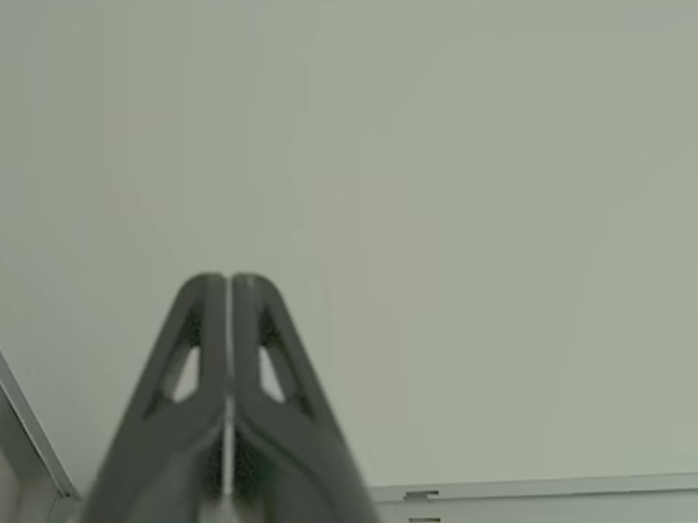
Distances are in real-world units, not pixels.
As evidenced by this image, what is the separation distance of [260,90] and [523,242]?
0.248m

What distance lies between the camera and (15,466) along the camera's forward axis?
35.38 inches

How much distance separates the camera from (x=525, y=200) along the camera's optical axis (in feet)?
2.145

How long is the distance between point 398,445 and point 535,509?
0.596 feet

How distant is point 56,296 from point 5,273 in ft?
0.167

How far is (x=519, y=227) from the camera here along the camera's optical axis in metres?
0.670

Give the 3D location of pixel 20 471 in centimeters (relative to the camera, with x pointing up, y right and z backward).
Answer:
(-25.2, -38.8, -90.4)

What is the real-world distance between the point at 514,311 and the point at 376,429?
0.191 m

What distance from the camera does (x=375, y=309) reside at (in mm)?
722

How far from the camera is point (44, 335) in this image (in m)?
0.739

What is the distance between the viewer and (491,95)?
59.9 centimetres

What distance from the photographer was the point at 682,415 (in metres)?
0.803

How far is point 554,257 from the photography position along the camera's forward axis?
0.688 meters

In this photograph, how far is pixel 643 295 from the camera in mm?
712

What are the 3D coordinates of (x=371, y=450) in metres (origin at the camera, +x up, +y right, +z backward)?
(-0.192, 0.022, -0.829)

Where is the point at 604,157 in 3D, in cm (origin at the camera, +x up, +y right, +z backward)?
(7.7, 18.6, -63.2)

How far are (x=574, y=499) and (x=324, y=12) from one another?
594 mm

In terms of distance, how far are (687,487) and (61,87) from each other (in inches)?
28.67
